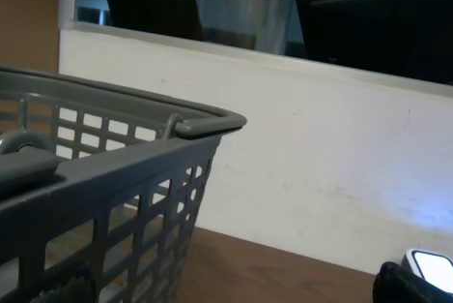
Report fingertip-to-basket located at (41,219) range. (in millimetres) Answer: about 55 mm
